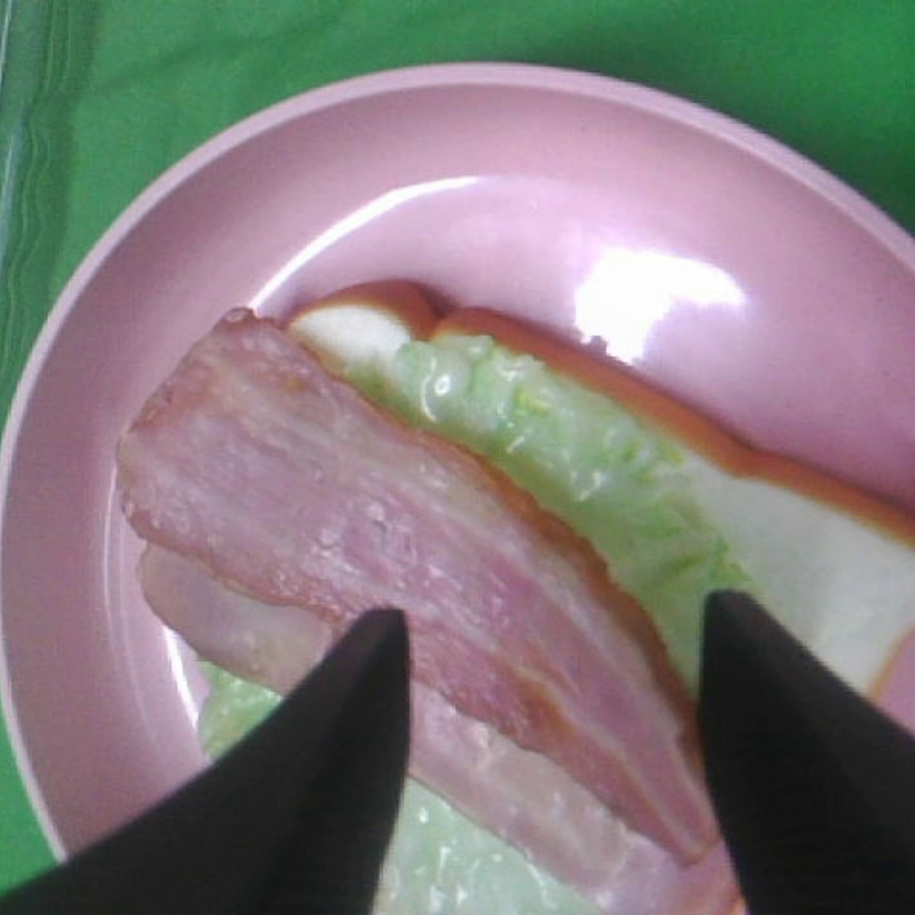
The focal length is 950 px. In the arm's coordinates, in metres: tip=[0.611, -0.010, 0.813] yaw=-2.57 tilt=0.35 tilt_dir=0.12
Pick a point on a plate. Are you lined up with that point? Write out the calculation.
Plate: at (601, 208)
Spot straight below the gripper: (610, 564)
Error right in the picture: about -0.010 m
Error up in the picture: about 0.059 m
Picture right, in the arm's axes = (cos(yaw), sin(yaw)) = (cos(-2.57), sin(-2.57)) = (-0.841, -0.541)
Picture up, in the arm's axes = (-sin(yaw), cos(yaw)) = (0.541, -0.841)
Move = error right * picture right + error up * picture up = -0.010 * (-0.841, -0.541) + 0.059 * (0.541, -0.841) = (0.040, -0.044) m
Target = tip + move = (0.611, -0.010) + (0.040, -0.044) = (0.651, -0.054) m
Distance to move = sqrt(0.040^2 + (-0.044)^2) = 0.059 m
Lined up (within 0.02 m)? 0.059 >= 0.02, so no
